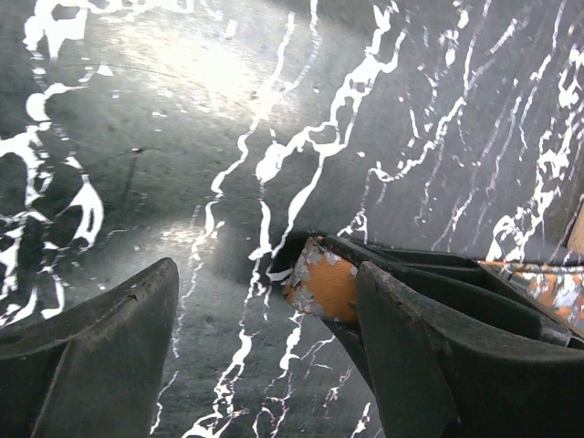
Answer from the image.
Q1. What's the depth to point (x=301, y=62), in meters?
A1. It's 0.193 m away.

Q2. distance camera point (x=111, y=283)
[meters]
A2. Close to 0.176 m.

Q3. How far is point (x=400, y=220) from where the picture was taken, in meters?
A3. 0.259 m from the camera.

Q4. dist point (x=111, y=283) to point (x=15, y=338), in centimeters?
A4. Close to 10.6 cm.

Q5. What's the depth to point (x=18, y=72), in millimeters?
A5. I'd say 137 mm.

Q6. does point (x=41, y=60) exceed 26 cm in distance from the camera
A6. nope

